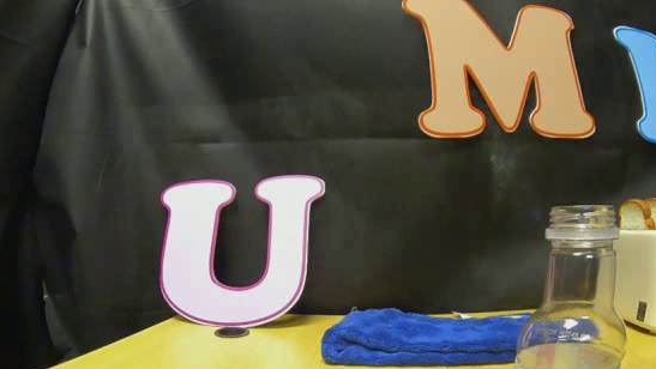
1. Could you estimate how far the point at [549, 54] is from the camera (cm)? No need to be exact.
65 cm
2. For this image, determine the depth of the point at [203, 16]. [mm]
774 mm
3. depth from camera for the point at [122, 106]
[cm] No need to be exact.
75 cm
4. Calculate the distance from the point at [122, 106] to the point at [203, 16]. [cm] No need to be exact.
29 cm
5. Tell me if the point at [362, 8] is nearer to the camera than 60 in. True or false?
true
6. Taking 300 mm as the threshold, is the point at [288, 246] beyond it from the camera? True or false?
true
